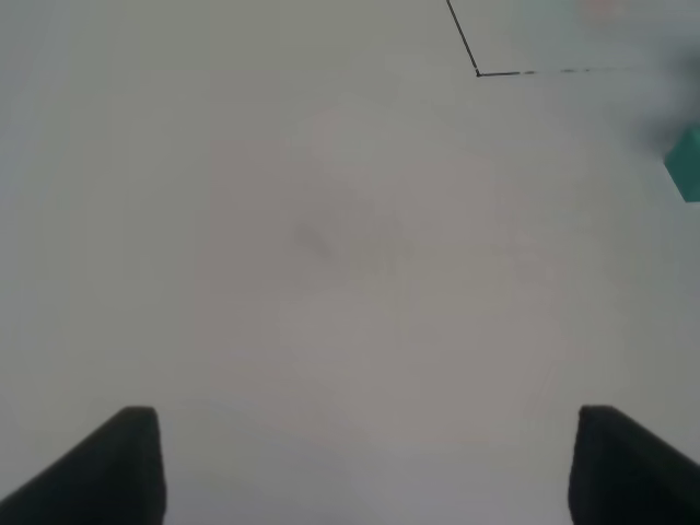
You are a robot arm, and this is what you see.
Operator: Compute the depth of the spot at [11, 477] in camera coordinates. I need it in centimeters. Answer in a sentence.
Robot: The camera is 32.4 cm from the spot at [11, 477].
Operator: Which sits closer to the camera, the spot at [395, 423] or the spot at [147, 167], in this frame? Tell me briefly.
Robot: The spot at [395, 423], I think.
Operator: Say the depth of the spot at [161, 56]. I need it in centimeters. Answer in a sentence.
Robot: That's 50.3 cm.
